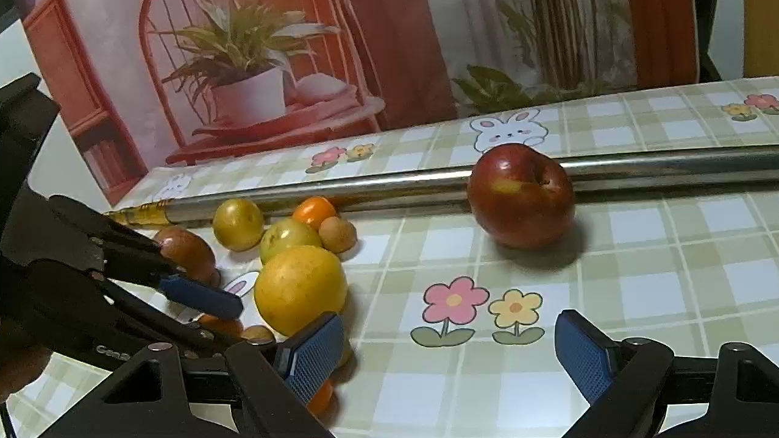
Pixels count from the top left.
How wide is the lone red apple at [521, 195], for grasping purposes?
About 2.7 inches.
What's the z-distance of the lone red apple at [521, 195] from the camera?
The camera is 10.2 inches from the lone red apple at [521, 195].
